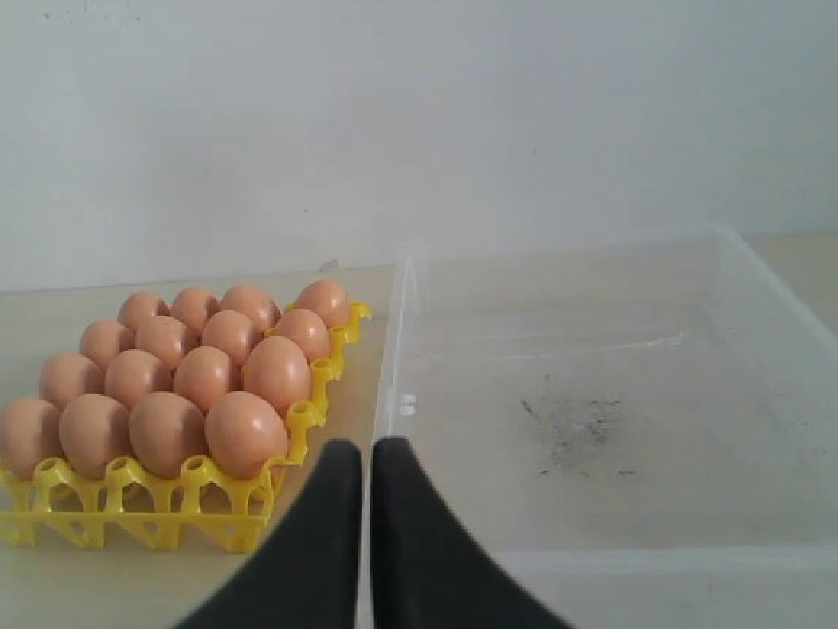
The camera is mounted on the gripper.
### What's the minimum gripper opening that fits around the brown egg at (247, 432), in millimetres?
I'd put it at 42 mm.

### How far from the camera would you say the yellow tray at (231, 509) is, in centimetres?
Depth: 42 cm.

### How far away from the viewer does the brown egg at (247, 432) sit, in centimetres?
Its depth is about 40 cm.

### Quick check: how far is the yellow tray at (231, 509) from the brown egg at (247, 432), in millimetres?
Roughly 53 mm.

